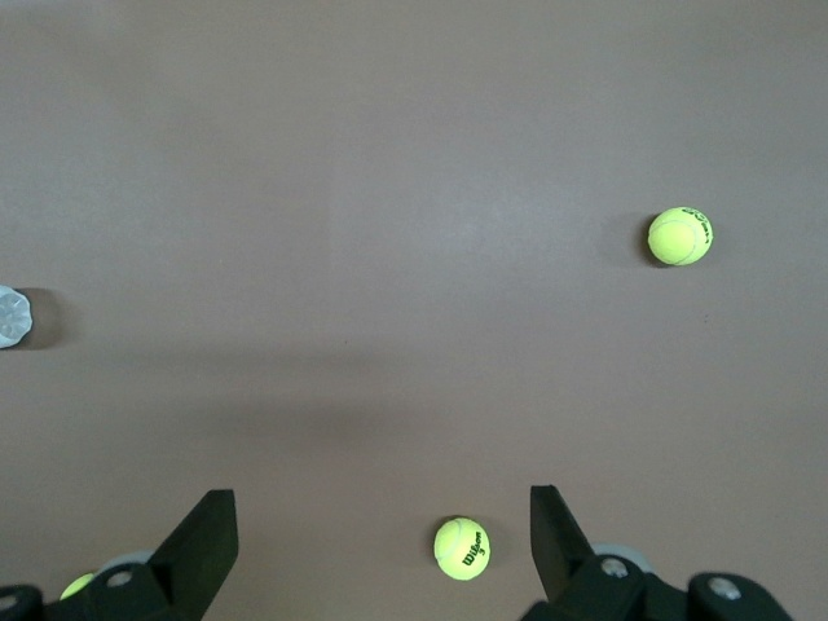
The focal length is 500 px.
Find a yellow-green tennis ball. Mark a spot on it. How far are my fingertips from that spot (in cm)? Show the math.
Where the fingertips would meet: pixel (384, 494), depth ~ 16.4 cm
Yellow-green tennis ball: pixel (679, 239), depth ~ 55.4 cm
Forward = object depth - fingertip depth = 55.4 - 16.4 = 39.0 cm
Right of the fingertips ~ 30.3 cm
Down from the fingertips ~ -14.1 cm
Distance = sqrt(forward**2 + right**2 + down**2) = sqrt(39.0**2 + 30.3**2 + (-14.1)**2) = 51.4 cm
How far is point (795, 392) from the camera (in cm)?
62.0
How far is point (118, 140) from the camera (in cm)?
59.9
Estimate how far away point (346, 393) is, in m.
0.625
